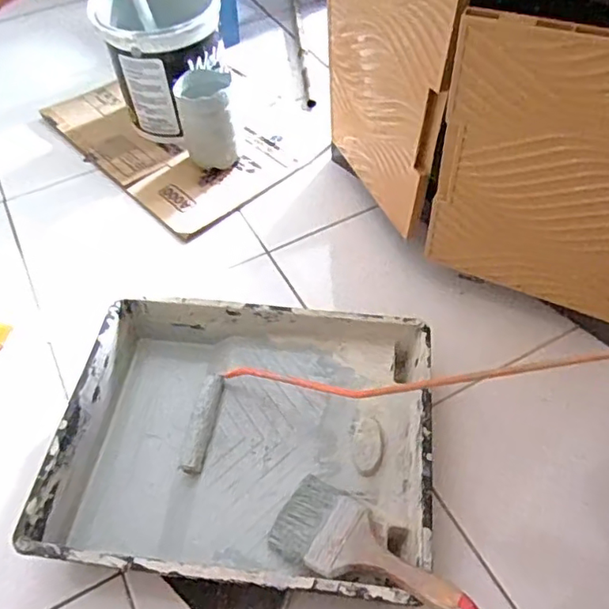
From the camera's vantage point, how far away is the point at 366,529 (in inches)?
18.64

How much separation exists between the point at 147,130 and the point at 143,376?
46.1 centimetres

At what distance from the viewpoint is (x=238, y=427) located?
0.580 metres

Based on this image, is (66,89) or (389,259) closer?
(389,259)

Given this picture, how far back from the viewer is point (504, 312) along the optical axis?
69.7 centimetres

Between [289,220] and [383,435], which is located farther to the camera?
[289,220]

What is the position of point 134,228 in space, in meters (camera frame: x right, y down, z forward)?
(-0.242, -0.109, 0.810)

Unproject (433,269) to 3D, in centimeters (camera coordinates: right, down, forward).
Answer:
(16.7, -4.6, 73.4)

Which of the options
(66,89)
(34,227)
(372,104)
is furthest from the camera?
(66,89)

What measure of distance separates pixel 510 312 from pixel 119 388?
0.465m

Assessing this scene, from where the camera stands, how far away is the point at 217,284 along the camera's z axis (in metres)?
0.728

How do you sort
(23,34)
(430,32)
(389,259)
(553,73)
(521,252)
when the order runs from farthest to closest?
(23,34) > (389,259) > (521,252) > (430,32) > (553,73)

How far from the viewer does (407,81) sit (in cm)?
59.0

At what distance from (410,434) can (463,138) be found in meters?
0.288

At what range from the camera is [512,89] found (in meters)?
0.475

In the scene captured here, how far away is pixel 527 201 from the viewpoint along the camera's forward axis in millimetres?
556

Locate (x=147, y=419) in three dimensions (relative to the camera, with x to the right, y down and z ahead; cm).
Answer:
(-16.6, 12.2, 60.0)

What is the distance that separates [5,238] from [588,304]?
78.1 cm

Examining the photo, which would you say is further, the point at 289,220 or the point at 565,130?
the point at 289,220

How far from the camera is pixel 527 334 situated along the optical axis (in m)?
0.690

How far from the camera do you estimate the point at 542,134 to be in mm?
496

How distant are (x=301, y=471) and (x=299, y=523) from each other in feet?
0.180

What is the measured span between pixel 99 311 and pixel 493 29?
540 millimetres
